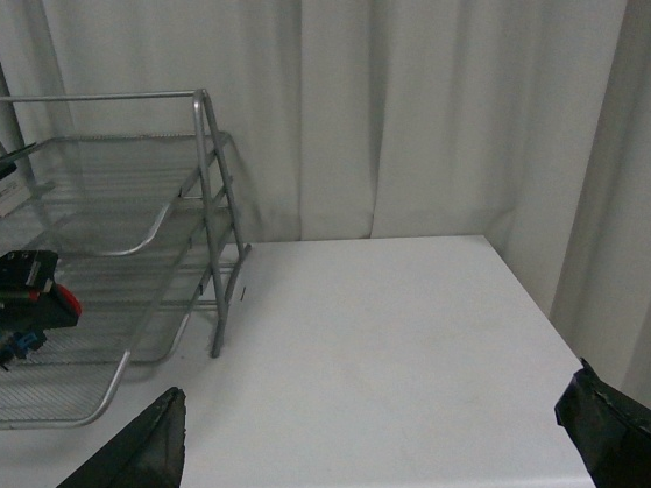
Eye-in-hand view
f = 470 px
(1) Give the straight-line distance between the button at pixel (69, 299) and the tool tip. (in m) Format: JSON
Solution: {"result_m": 0.323}
